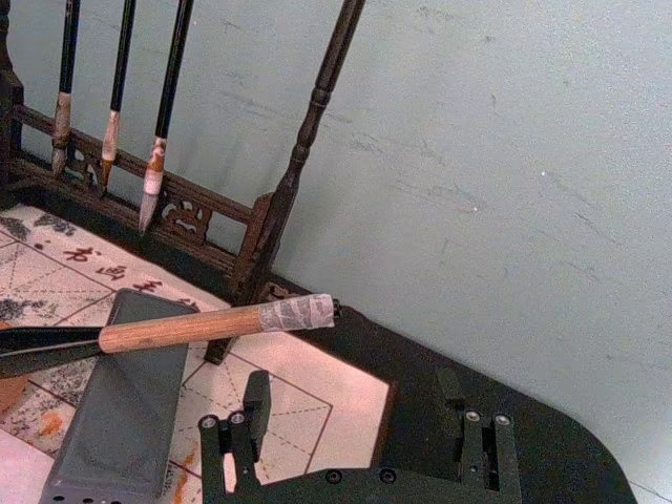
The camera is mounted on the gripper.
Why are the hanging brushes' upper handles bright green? They aren't green; the upper handles are black.
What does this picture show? A black gripper is over a dark table holding a paper with grid lines, a dark grey slab-like object and a wooden-handled tool, with brushes hanging from a carved wooden rack by a pale wall.
For my depth test, please say which of the handle at column 190, row 329 and the point at column 569, row 47 is the farther object. point at column 569, row 47
From this vantage point, how far off is the point at column 660, row 359? Answer in inches. Digits only. 15.1
Where along the depth axis is the point at column 616, row 406, counting from the camera? Answer in inches. Digits only. 16.2
Find the difference in distance from the camera, the point at column 285, row 48 versus the point at column 286, row 401. Answer in inches. Digits only. 2.8
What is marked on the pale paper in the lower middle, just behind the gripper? Dashed and solid grid lines
